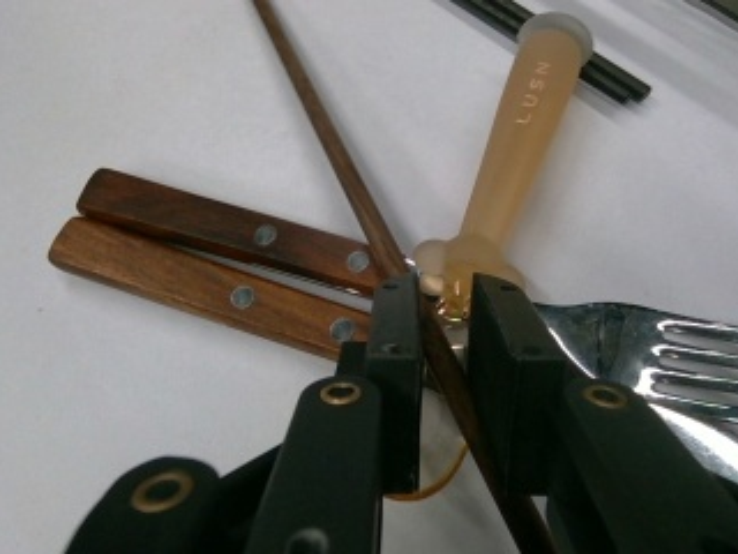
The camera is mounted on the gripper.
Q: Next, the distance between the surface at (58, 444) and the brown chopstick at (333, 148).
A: 10.9 cm
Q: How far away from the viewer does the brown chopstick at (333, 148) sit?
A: 15.1 cm
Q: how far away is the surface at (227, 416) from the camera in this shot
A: 12.8 cm
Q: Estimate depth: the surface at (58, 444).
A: 13.2 cm
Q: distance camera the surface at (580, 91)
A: 14.9 cm
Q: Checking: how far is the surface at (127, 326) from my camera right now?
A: 14.2 cm
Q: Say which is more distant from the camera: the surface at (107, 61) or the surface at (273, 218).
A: The surface at (107, 61)
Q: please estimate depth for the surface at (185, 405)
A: 13.1 cm
